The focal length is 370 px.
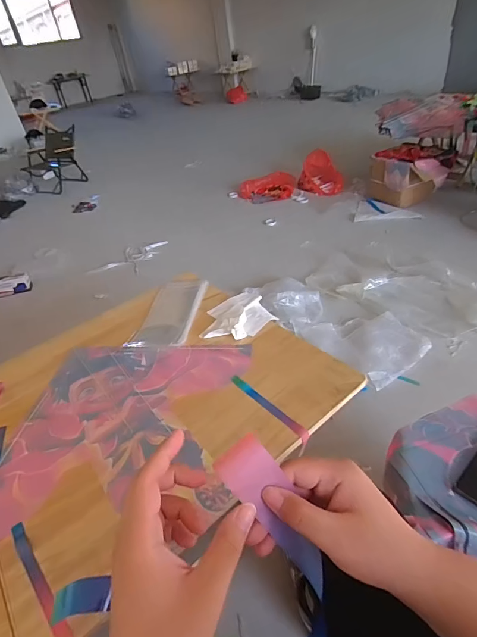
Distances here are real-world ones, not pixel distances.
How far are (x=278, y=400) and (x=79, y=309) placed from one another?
63.30 inches

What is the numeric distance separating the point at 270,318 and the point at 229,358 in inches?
7.30

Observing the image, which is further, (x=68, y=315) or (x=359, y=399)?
(x=68, y=315)

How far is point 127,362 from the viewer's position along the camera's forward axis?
0.989 meters

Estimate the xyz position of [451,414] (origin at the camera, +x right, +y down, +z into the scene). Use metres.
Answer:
(0.478, 0.216, 0.840)

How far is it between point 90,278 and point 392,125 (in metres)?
2.011

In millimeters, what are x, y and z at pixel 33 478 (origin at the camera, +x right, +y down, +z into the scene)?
(-412, 322, 752)

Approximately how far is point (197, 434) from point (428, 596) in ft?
1.932

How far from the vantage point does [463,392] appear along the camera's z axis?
1483 mm

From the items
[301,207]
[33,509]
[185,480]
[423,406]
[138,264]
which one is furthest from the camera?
[301,207]

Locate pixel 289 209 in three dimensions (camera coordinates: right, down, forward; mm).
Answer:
(376, -802, 2764)

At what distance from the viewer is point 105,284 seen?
2221 mm

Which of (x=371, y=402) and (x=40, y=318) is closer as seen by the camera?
(x=371, y=402)

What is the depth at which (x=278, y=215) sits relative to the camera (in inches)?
112.17

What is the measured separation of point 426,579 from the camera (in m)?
0.275

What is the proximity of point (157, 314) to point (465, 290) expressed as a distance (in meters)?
1.376

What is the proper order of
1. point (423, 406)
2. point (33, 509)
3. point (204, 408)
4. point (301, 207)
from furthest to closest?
point (301, 207) → point (423, 406) → point (204, 408) → point (33, 509)

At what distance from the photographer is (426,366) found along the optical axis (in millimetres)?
1497

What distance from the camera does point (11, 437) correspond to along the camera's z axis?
84.4 centimetres

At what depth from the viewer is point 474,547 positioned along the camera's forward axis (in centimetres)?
64.2

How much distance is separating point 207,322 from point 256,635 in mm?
785

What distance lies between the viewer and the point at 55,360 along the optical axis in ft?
3.392

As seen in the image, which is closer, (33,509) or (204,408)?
(33,509)
